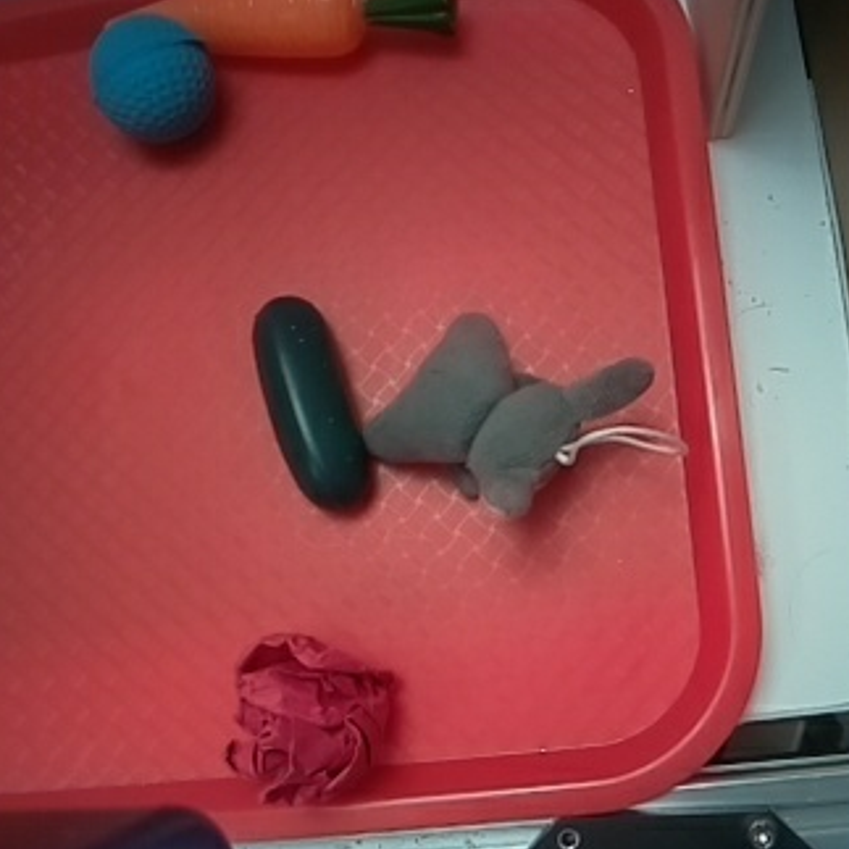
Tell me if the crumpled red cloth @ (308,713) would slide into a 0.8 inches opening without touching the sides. no
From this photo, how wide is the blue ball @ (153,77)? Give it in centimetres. 4.0
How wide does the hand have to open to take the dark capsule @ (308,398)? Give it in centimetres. 2.6
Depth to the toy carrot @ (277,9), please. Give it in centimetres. 28.9
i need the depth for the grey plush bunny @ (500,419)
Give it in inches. 10.2
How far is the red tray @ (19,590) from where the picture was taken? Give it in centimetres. 29.3
